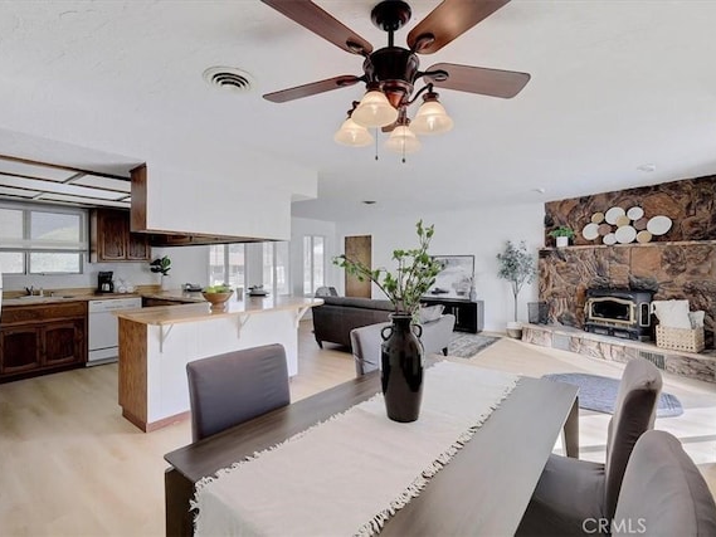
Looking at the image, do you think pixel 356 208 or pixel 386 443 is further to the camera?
pixel 356 208

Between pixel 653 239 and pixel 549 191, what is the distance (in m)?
1.54

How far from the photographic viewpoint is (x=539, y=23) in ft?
5.23

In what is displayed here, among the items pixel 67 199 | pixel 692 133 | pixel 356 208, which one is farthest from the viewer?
pixel 356 208

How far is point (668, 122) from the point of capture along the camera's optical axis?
2.75m

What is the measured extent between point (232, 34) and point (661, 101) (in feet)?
8.66

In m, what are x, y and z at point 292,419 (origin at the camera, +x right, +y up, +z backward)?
(-0.24, -0.56, -1.36)

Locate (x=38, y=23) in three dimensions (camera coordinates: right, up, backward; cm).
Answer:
(-136, 104, -154)

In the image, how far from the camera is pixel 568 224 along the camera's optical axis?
5.90m

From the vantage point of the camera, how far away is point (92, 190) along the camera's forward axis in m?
3.71

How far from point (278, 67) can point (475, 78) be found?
1.02 metres

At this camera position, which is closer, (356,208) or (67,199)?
(67,199)

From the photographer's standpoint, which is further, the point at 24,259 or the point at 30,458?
the point at 24,259

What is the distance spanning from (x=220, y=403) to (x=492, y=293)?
6077 millimetres

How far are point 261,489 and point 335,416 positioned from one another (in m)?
0.47

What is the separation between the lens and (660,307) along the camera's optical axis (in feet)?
15.5

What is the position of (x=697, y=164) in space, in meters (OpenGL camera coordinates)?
(3.62, 1.11, -3.93)

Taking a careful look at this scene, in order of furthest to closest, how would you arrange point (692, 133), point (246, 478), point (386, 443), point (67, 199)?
1. point (67, 199)
2. point (692, 133)
3. point (386, 443)
4. point (246, 478)

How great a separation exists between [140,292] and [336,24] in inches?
206

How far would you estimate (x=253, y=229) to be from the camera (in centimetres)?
355

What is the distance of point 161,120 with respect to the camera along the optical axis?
2.59 m

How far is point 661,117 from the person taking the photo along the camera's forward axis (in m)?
2.65

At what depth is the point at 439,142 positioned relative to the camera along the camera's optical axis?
3.16m
